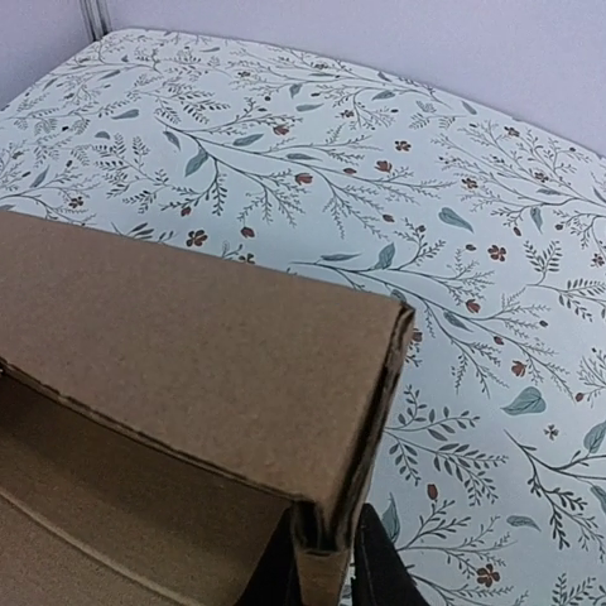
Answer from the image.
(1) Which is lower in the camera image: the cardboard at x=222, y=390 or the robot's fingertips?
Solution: The robot's fingertips
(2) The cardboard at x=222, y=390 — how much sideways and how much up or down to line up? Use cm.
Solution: Left 1.6 centimetres; up 4.8 centimetres
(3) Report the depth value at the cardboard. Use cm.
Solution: 6.3 centimetres
